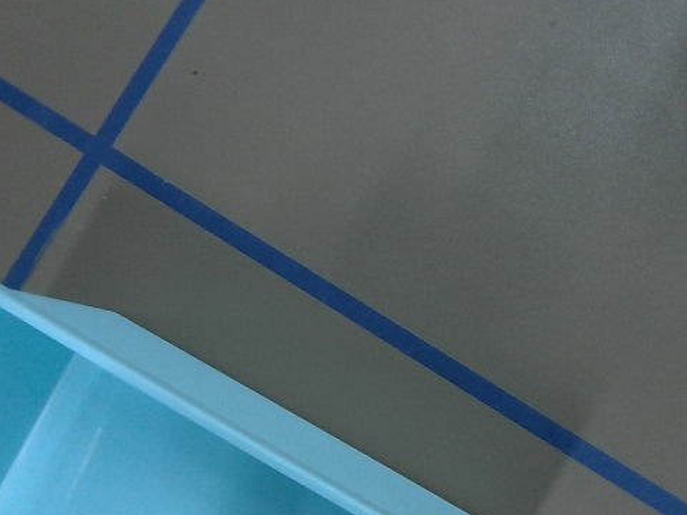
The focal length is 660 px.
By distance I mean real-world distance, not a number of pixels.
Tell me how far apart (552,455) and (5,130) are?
311 millimetres

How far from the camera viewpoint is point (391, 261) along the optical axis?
1.037 ft

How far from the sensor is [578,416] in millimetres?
298

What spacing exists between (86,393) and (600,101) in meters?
0.281

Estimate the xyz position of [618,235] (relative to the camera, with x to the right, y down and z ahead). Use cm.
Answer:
(12.9, -1.1, 30.4)

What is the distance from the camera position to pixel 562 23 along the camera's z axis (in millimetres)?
317

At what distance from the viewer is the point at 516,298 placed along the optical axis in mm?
307

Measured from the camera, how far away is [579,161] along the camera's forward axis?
1.015ft

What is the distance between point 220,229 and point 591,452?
204 millimetres

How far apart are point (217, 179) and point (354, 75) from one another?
0.083 m

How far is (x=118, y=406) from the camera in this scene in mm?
321

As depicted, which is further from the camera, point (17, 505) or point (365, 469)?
point (17, 505)

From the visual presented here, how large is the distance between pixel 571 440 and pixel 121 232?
0.778 feet

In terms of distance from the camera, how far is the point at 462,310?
1.016 feet

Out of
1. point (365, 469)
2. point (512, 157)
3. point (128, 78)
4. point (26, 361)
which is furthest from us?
point (128, 78)

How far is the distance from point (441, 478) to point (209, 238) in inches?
6.28

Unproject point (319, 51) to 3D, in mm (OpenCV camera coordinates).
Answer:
(-11, -100, 330)

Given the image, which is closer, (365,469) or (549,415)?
(365,469)

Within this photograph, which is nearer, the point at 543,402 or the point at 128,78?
the point at 543,402

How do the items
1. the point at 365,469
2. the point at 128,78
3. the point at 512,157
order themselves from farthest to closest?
the point at 128,78
the point at 512,157
the point at 365,469

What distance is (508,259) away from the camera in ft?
1.015

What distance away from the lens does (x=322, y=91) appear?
32.8 cm

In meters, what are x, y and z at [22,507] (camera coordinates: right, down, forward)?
(-0.153, 0.119, 0.321)
